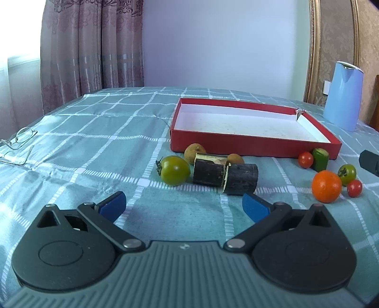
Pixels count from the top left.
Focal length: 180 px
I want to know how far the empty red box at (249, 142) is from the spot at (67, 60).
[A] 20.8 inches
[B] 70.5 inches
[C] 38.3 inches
C
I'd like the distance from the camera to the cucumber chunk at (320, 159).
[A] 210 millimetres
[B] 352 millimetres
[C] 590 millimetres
A
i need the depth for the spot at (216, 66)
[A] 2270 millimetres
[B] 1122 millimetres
B
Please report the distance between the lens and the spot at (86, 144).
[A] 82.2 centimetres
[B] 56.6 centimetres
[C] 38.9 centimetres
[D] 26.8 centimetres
D
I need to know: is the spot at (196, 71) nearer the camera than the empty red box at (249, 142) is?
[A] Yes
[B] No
B
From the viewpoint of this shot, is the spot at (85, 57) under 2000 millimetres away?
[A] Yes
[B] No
A
